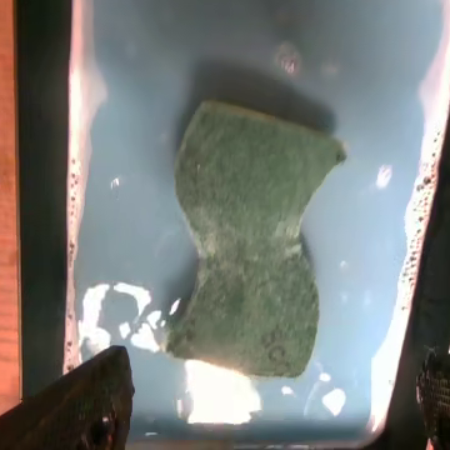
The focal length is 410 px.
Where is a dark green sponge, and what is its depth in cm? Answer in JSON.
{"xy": [255, 161], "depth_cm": 16.4}
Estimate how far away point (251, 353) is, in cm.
18.2
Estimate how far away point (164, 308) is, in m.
0.198
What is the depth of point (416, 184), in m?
0.204
